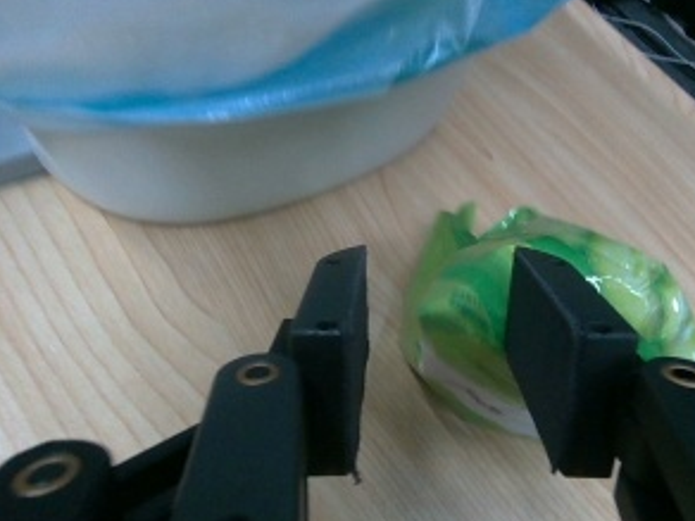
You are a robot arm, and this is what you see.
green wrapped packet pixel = (x=472, y=312)
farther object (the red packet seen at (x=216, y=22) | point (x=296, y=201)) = not in the image
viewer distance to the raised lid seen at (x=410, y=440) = not visible
